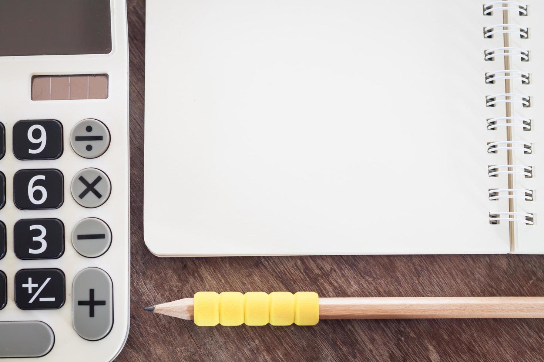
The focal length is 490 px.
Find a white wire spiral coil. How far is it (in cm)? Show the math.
Location: (499, 146)
Edges: (487, 146), (532, 146)
Size in the image = 532 - 487 = 45 px
Physical size ≈ 1.7 cm
Depth = focal length * physical size / size in the image = 490 * 1.7 / 45 = 18.5 cm
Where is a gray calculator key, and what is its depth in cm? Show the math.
Location: (92, 304)
Edges: (92, 267), (92, 340)
Size in the image = 340 - 267 = 73 px
Physical size ≈ 2.5 cm
Depth = focal length * physical size / size in the image = 490 * 2.5 / 73 = 16.8 cm
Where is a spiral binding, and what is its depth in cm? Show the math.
Location: (511, 194)
Edges: (489, 193), (532, 194)
Size in the image = sqrt((532 - 489)^2 + (194 - 193)^2) = 43 px
Physical size ≈ 1.6 cm
Depth = focal length * physical size / size in the image = 490 * 1.6 / 43 = 18.2 cm
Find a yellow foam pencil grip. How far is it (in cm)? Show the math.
Location: (256, 308)
Edges: (194, 308), (318, 308)
Size in the image = 318 - 194 = 124 px
Physical size ≈ 4.3 cm
Depth = focal length * physical size / size in the image = 490 * 4.3 / 124 = 17.0 cm
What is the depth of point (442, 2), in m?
0.184
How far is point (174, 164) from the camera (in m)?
0.180
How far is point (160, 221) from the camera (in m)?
0.178
